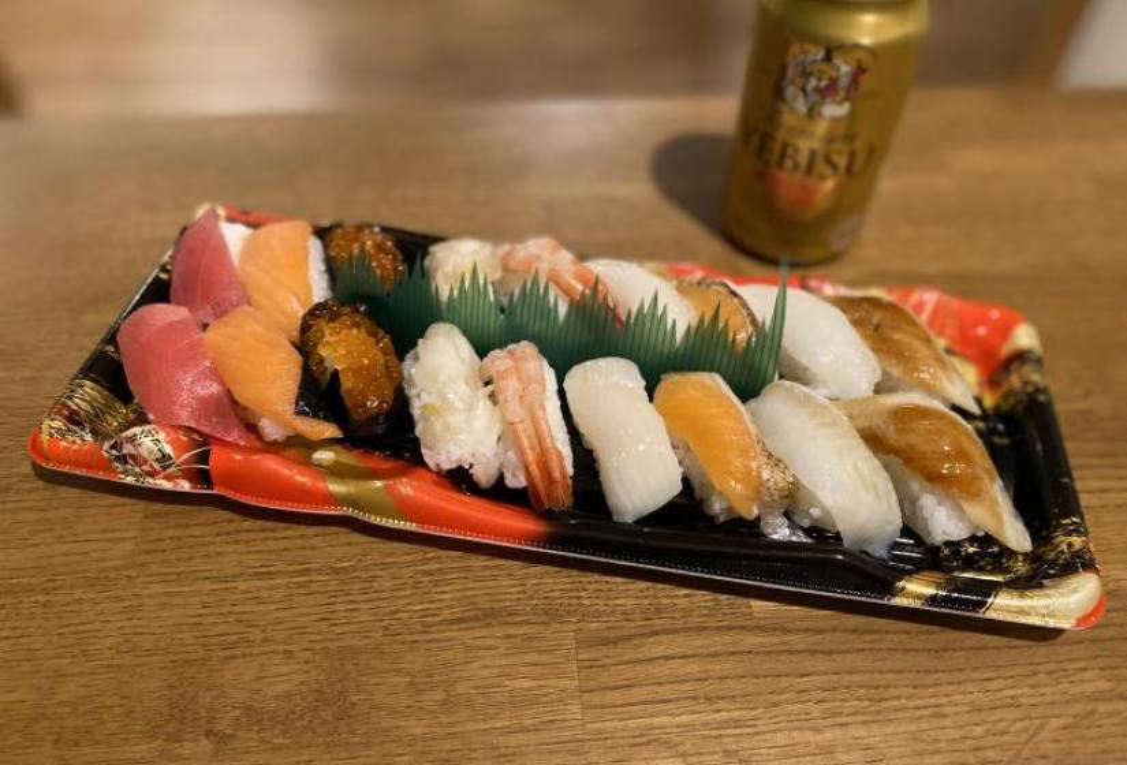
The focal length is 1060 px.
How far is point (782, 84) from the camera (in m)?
0.41
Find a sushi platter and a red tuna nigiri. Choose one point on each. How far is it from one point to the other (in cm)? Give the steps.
Sushi platter: at (594, 410), depth ~ 33.4 cm
Red tuna nigiri: at (176, 373), depth ~ 34.0 cm
Difference in the image plane ~ 13.4 cm
Depth difference = 34.0 - 33.4 = 0.6 cm
Total distance = sqrt(difference in the image plane**2 + depth difference**2) = sqrt(13.4**2 + 0.6**2) = 13.4 cm
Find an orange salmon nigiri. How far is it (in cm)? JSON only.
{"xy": [720, 446], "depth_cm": 32.6}
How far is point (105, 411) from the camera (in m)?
0.35
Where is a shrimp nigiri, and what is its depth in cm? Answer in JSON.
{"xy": [530, 425], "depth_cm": 33.1}
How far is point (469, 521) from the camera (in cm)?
33.3
